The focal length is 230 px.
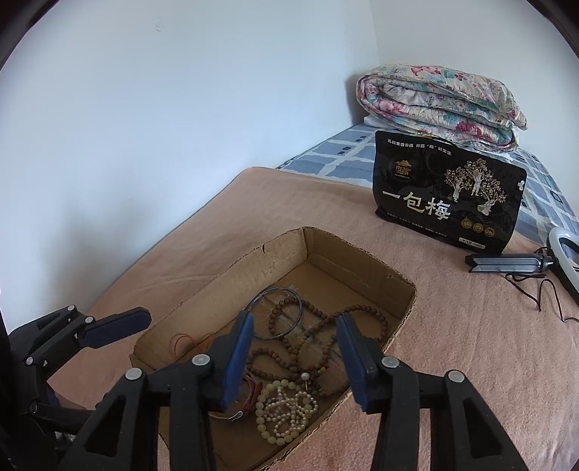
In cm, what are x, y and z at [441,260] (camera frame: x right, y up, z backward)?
(21.9, -3.1, -28.3)

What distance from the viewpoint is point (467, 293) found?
232mm

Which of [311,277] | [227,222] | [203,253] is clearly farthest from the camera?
[227,222]

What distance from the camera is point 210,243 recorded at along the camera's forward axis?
1.282 ft

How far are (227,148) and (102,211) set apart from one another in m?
0.317

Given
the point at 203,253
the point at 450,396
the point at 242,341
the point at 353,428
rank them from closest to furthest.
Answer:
the point at 450,396 < the point at 242,341 < the point at 353,428 < the point at 203,253

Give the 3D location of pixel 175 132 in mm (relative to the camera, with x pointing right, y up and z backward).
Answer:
(-230, 215, -401)

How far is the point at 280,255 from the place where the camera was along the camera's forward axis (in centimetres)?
28.9

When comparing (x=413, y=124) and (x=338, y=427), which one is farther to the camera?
(x=413, y=124)

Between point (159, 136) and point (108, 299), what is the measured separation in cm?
32.5

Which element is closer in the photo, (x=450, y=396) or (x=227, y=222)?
(x=450, y=396)

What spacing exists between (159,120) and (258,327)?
413 millimetres

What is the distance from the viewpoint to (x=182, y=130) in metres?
0.412

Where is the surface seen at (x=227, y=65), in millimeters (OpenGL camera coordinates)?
(-145, 403, -425)

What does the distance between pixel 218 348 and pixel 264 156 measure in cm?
60.0

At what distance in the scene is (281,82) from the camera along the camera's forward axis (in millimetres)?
571

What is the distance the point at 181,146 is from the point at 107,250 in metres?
0.259

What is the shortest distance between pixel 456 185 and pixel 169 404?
0.364 metres

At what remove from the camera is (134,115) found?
12.50 inches

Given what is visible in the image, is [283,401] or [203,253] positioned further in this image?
[203,253]

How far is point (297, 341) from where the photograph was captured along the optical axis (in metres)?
0.226

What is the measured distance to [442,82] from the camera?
0.582m

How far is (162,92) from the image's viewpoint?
0.343 m
